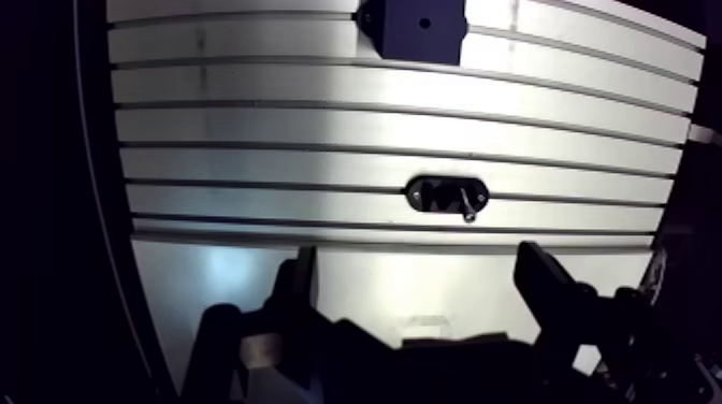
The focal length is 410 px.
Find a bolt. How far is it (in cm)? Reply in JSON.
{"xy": [467, 206], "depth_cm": 46.0}
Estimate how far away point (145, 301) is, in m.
0.578
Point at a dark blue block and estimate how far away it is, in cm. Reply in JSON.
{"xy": [419, 24], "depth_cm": 34.4}
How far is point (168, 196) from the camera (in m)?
0.493
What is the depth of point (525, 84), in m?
0.436
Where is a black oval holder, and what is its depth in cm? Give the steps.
Pixel: (446, 196)
Endpoints: (441, 213), (449, 176)
Span in pixels = sqrt((449 - 441)**2 + (213 - 176)**2) = 38 px
Real span ~ 4.6 cm
Depth = focal length * real span / span in pixels = 410 * 4.6 / 38 = 49.6 cm
